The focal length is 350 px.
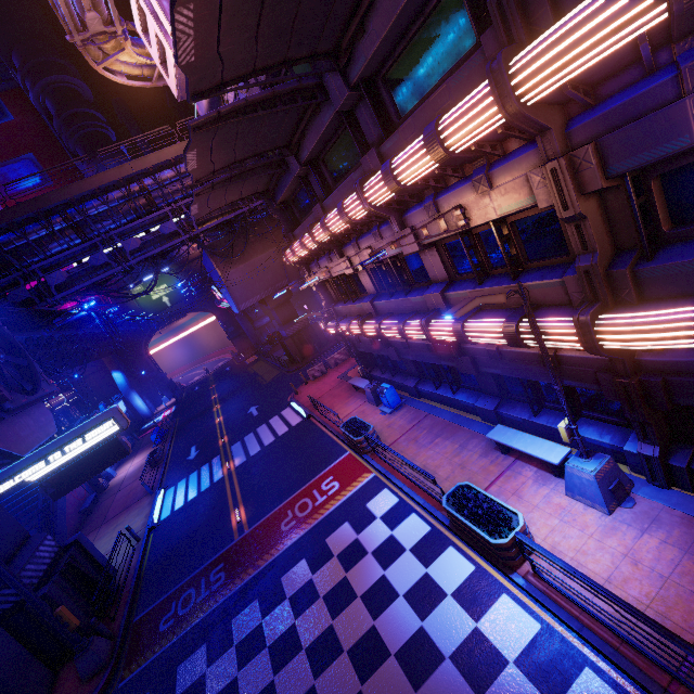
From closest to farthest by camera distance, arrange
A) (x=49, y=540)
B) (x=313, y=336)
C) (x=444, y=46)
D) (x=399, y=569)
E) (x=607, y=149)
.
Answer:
1. (x=607, y=149)
2. (x=444, y=46)
3. (x=399, y=569)
4. (x=49, y=540)
5. (x=313, y=336)

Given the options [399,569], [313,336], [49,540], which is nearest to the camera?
[399,569]

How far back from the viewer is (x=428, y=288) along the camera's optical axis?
11922mm

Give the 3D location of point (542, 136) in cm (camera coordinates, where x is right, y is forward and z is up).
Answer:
(346, 613, 373)

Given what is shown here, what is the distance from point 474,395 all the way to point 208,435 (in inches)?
943

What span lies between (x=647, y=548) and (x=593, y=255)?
6083 millimetres

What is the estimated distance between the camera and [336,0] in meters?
7.28

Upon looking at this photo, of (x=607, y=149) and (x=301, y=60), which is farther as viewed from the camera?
(x=301, y=60)

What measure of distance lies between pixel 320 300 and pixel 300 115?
5247 centimetres

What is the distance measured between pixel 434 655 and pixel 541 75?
11.0 meters

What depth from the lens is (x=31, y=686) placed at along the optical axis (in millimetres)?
11469

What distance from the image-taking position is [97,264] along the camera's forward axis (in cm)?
2350

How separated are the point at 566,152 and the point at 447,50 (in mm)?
3773

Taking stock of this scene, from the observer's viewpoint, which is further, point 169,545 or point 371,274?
point 169,545

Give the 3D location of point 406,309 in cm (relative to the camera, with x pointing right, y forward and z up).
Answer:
(232, 1365, 147)

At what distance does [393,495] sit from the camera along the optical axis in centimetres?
1240

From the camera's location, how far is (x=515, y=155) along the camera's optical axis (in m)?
6.90

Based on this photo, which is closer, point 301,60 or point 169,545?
point 301,60

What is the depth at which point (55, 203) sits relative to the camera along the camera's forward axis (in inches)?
827

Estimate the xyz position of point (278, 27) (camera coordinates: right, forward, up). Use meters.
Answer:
(-1.43, 7.23, 6.65)

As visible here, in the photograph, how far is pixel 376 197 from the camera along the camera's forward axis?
9.92 m

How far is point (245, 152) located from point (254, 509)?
1494 cm

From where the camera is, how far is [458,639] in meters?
7.52
